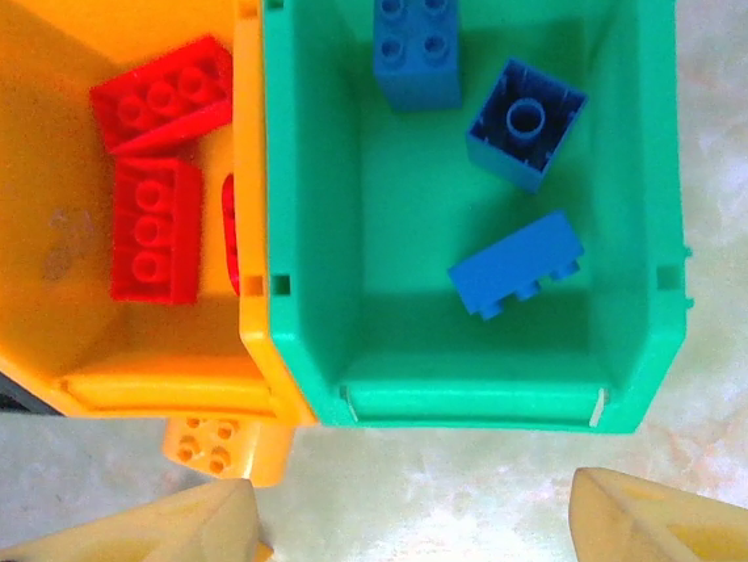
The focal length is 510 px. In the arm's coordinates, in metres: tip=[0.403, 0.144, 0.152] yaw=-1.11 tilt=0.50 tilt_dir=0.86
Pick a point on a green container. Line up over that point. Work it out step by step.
Green container: pixel (465, 407)
Spot straight below the gripper: (465, 403)
Gap right in the image ≈ -0.001 m
Gap up in the image ≈ -0.002 m
Image right, in the arm's axes = (cos(yaw), sin(yaw)) = (cos(-1.11), sin(-1.11)) = (0.445, -0.896)
Image up, in the arm's axes = (-sin(yaw), cos(yaw)) = (0.896, 0.445)
Move = gap right * image right + gap up * image up = -0.001 * (0.445, -0.896) + (-0.002) * (0.896, 0.445) = (-0.002, 0.000) m
Goal = tip + move = (0.403, 0.144) + (-0.002, 0.000) = (0.401, 0.144) m
Distance to move = sqrt((-0.002)^2 + 0.000^2) = 0.002 m
Lined up to begin with (within 0.02 m)? 0.002 < 0.02, so yes
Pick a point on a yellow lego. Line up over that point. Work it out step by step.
Yellow lego: pixel (209, 444)
Spot straight below the gripper: (465, 403)
Gap right in the image ≈ -0.119 m
Gap up in the image ≈ -0.024 m
Image right, in the arm's axes = (cos(yaw), sin(yaw)) = (cos(-1.11), sin(-1.11)) = (0.445, -0.896)
Image up, in the arm's axes = (-sin(yaw), cos(yaw)) = (0.896, 0.445)
Move = gap right * image right + gap up * image up = -0.119 * (0.445, -0.896) + (-0.024) * (0.896, 0.445) = (-0.074, 0.096) m
Goal = tip + move = (0.403, 0.144) + (-0.074, 0.096) = (0.329, 0.240) m
Distance to move = sqrt((-0.074)^2 + 0.096^2) = 0.121 m
Lined up to begin with (within 0.02 m)? 0.121 >= 0.02, so no
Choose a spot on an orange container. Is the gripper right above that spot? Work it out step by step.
Orange container: pixel (164, 377)
Spot straight below the gripper: (465, 403)
Gap right in the image ≈ -0.120 m
Gap up in the image ≈ 0.009 m
Image right, in the arm's axes = (cos(yaw), sin(yaw)) = (cos(-1.11), sin(-1.11)) = (0.445, -0.896)
Image up, in the arm's axes = (-sin(yaw), cos(yaw)) = (0.896, 0.445)
Move = gap right * image right + gap up * image up = -0.120 * (0.445, -0.896) + 0.009 * (0.896, 0.445) = (-0.045, 0.112) m
Goal = tip + move = (0.403, 0.144) + (-0.045, 0.112) = (0.358, 0.256) m
Distance to move = sqrt((-0.045)^2 + 0.112^2) = 0.121 m
Lined up (within 0.02 m)? 0.121 >= 0.02, so no
